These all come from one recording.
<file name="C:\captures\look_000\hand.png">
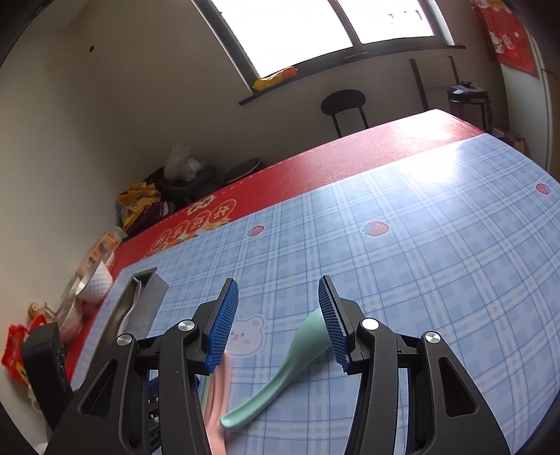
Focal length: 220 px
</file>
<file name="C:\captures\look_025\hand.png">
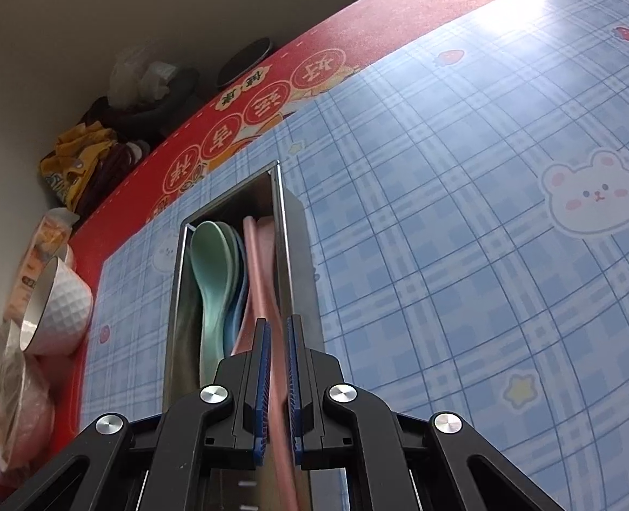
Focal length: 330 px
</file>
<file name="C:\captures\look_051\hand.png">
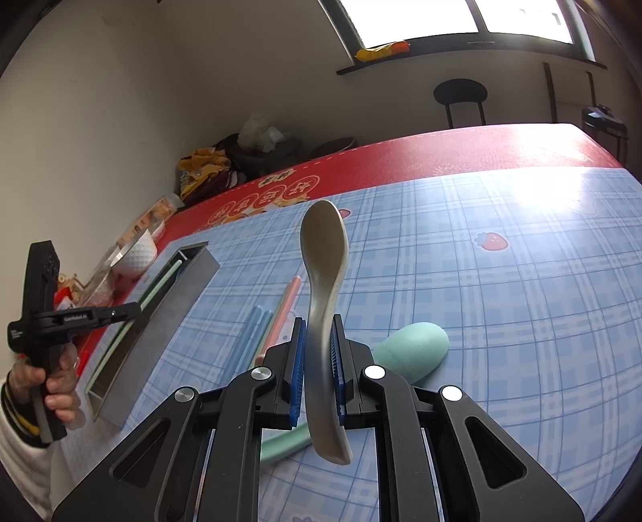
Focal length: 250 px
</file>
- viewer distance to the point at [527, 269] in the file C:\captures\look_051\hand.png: 5.4 inches
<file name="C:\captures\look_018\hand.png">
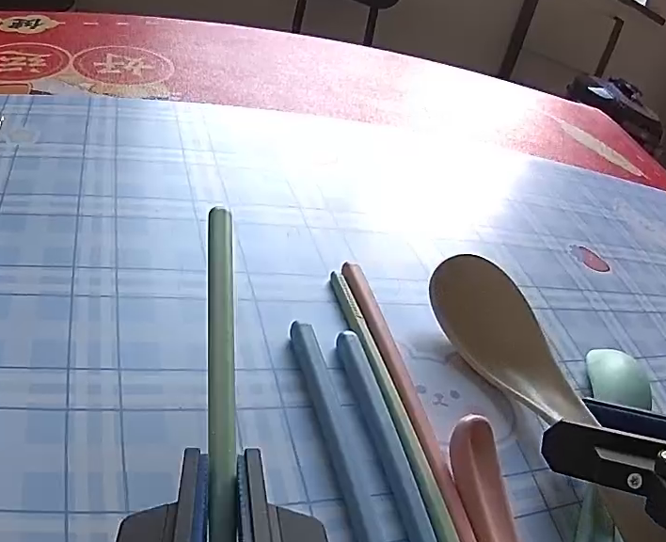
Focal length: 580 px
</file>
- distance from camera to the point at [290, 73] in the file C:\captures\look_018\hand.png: 17.0 inches
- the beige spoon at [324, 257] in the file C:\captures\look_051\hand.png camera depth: 5.3 inches
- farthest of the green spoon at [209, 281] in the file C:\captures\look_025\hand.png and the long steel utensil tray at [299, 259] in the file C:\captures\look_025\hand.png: The green spoon
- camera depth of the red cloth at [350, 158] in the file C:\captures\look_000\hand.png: 14.8 inches
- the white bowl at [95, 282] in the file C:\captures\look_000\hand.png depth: 16.8 inches
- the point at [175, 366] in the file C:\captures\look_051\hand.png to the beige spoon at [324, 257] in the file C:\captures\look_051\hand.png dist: 8.3 inches
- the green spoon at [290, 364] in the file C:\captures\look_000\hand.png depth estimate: 5.6 inches
